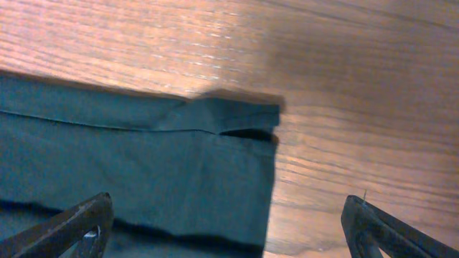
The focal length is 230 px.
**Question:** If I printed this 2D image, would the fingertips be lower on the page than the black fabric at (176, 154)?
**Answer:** yes

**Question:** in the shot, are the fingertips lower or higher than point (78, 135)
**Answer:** lower

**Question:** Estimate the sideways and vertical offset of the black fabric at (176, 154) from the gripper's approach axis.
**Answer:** left 4.1 centimetres, then down 2.4 centimetres

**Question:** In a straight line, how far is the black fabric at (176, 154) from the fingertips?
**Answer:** 9.8 centimetres

